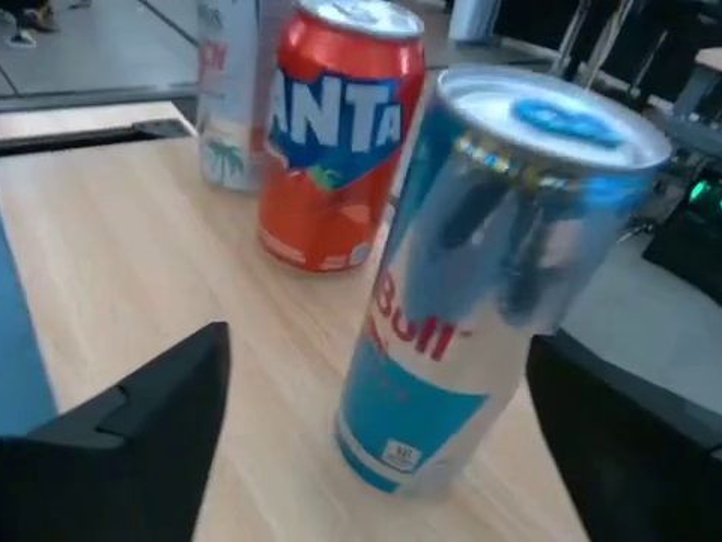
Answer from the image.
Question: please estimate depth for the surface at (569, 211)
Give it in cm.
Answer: 9.9 cm

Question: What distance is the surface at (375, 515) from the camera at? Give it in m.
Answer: 0.157 m

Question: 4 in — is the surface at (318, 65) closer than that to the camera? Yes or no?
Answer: no

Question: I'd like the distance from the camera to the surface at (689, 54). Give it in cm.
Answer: 256.6 cm

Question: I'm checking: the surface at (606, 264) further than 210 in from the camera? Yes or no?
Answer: no

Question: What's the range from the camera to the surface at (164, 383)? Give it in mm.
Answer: 75 mm

